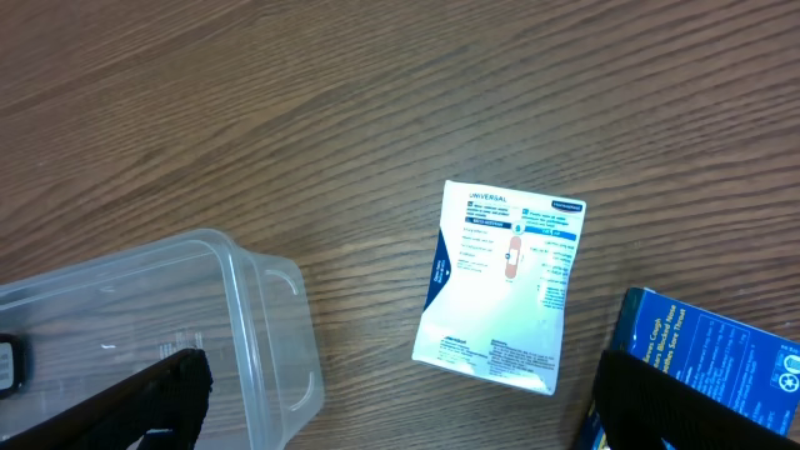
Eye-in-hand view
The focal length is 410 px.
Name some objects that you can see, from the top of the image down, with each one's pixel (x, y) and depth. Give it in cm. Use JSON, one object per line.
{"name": "white bandage packet", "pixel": [495, 301], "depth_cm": 22.7}
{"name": "clear plastic container", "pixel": [86, 328], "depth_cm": 33.1}
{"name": "blue medicine box", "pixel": [751, 371], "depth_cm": 20.3}

